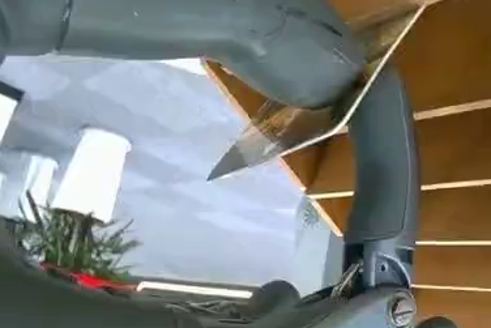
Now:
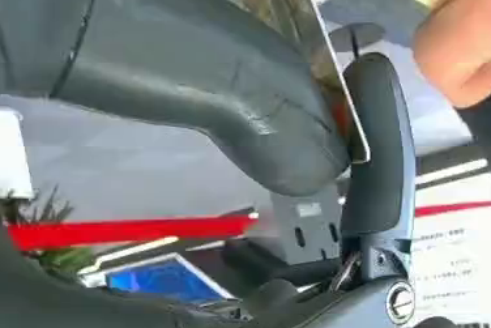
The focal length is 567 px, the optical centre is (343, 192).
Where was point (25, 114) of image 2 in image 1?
[132, 145]
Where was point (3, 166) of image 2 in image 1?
[95, 186]
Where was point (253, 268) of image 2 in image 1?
out of view
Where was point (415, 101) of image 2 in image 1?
out of view
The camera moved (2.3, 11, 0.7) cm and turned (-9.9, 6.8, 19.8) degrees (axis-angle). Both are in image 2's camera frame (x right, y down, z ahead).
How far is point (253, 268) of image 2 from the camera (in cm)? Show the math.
Same point in image 1: out of view, so can't triangulate
Depth: about 126.9 cm
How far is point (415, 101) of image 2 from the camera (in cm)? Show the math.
Same point in image 1: out of view, so can't triangulate
Depth: about 371.0 cm
